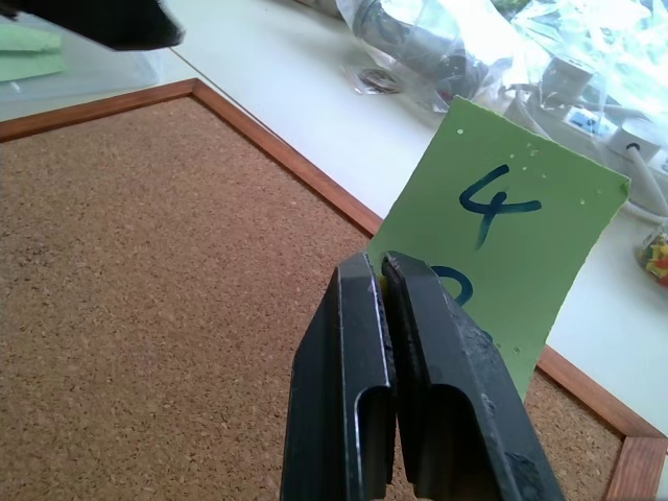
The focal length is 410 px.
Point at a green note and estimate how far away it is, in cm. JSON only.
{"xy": [499, 206], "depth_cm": 11.2}
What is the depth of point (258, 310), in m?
0.206
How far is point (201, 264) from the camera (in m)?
0.217
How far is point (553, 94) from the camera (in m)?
0.307
